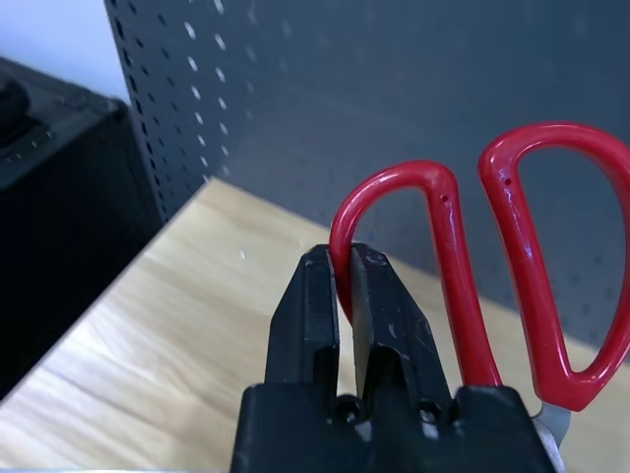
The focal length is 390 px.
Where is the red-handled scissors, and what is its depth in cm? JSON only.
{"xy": [561, 386], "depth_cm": 10.6}
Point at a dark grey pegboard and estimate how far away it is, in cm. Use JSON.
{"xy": [302, 96], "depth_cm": 26.3}
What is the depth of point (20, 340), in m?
0.570
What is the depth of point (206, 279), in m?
0.305
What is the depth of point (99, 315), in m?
0.275
